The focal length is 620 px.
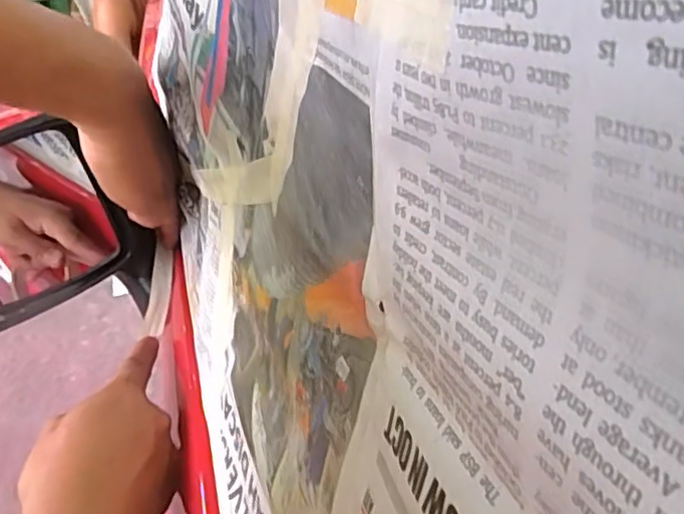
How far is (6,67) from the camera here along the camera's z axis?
322 millimetres

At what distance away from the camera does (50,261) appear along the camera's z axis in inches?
22.36

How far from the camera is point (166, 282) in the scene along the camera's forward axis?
1.749ft

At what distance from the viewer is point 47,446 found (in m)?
0.369

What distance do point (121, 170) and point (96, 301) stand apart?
1434 mm

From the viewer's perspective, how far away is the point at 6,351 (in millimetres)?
1647

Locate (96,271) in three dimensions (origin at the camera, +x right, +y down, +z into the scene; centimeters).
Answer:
(-19.8, 1.2, 50.1)

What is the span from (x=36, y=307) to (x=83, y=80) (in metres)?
0.213

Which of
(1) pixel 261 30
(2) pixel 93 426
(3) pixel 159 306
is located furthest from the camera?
(3) pixel 159 306

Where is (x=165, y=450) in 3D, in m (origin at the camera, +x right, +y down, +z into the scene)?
(-0.115, 0.126, 0.406)

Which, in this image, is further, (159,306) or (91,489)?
(159,306)

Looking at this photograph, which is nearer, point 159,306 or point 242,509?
point 242,509

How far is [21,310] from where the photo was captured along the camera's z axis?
1.584 feet

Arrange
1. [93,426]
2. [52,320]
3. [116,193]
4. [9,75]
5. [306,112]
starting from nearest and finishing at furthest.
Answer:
1. [306,112]
2. [9,75]
3. [93,426]
4. [116,193]
5. [52,320]

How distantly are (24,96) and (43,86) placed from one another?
0.039 feet

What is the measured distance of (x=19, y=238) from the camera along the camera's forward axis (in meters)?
0.557

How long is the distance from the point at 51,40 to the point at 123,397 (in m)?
0.220

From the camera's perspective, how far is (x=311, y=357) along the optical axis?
203mm

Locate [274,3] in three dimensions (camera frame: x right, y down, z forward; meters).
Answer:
(-0.023, -0.084, 0.206)

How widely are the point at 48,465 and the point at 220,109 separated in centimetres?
22.8

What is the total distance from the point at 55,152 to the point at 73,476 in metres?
0.356

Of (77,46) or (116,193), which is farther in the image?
(116,193)

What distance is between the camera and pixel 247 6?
0.748 feet
